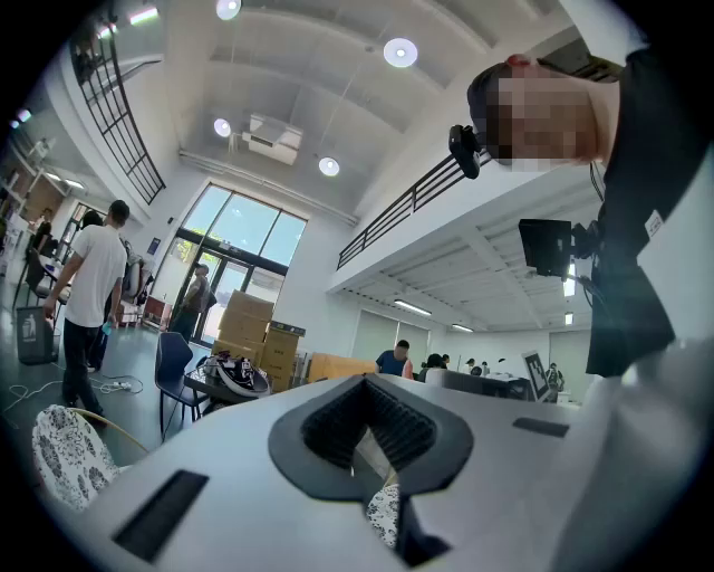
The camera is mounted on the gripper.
The actual distance between point (271,249) and point (414,321) is close to 17.0 ft.
Seen from the camera, of point (413,222) and point (287,343) the further one is point (287,343).
Point (337,263) is at a depth of 16.2 ft.
